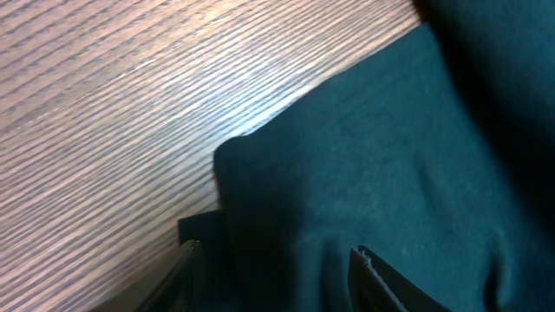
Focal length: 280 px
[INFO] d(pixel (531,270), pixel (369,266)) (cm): 12.3
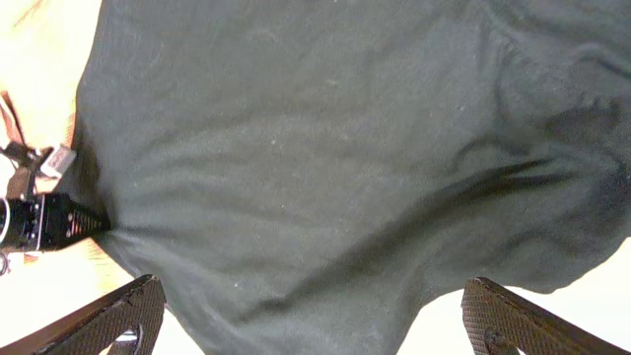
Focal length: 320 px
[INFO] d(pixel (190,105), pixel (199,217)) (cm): 13.1
